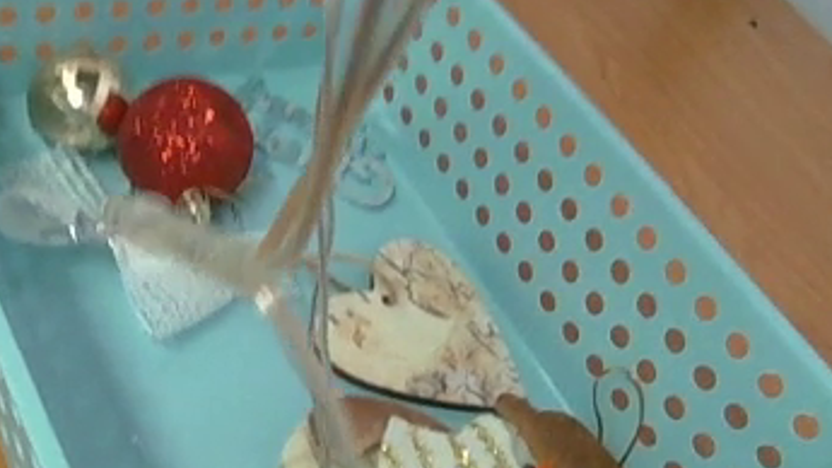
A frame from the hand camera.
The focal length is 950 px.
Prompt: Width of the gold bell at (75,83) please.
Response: Something like 29 mm.

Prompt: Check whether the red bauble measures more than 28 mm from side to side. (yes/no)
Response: Yes.

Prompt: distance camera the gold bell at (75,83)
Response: Looks like 341 mm.

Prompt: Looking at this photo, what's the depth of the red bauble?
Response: 326 mm, roughly.

